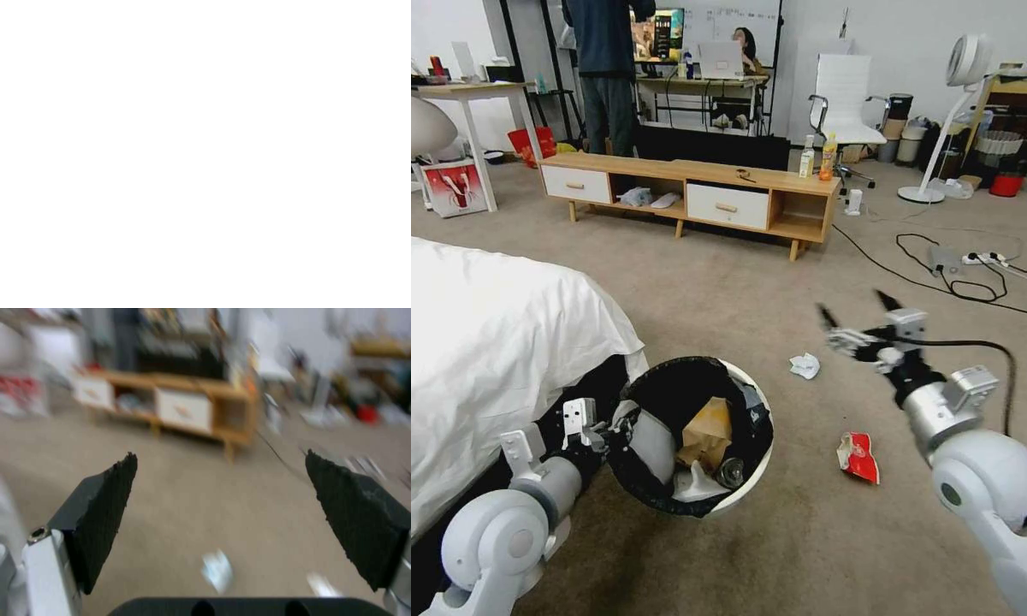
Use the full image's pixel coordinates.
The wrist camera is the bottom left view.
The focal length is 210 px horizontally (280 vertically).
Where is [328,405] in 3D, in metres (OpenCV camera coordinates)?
(1.733, -0.586, 2.917)

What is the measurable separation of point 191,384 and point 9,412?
187.1 centimetres

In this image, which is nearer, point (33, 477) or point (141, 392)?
point (33, 477)

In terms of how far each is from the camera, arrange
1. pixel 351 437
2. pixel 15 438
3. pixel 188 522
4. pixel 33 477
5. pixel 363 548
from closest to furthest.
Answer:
pixel 363 548, pixel 188 522, pixel 33 477, pixel 15 438, pixel 351 437

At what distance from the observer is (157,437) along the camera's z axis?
6.217ft

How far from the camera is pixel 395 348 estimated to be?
262.2 cm

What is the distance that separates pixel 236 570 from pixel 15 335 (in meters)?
2.789

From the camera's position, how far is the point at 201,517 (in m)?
1.040

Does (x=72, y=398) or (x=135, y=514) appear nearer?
(x=135, y=514)

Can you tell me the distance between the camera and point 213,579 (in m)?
0.758

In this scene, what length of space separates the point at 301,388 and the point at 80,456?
10.584 ft

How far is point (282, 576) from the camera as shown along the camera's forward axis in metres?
0.790

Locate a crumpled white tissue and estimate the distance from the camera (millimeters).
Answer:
(218, 569), 780 millimeters

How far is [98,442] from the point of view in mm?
1730

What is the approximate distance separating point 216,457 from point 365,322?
3.109 meters

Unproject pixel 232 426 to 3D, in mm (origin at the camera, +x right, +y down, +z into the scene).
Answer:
(203, -197, 1626)

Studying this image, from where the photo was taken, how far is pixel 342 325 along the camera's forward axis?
200.3 centimetres

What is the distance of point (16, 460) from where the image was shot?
55.52 inches
